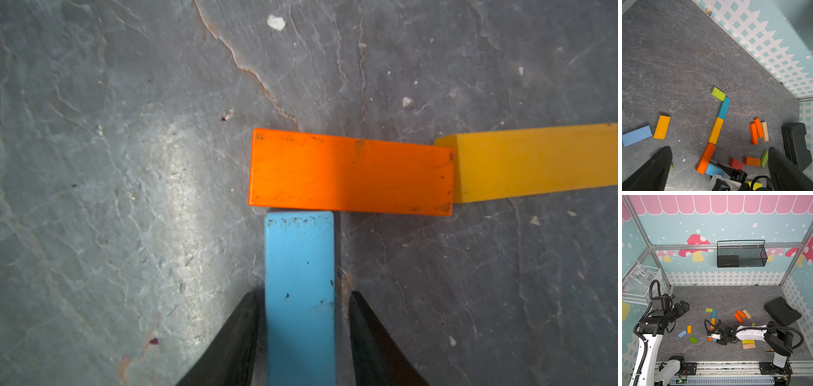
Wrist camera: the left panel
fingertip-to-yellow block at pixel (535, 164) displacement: right by 11 centimetres, then up by 5 centimetres, then forward by 3 centimetres
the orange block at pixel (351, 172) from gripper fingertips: 6 centimetres
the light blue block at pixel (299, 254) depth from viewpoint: 9 centimetres
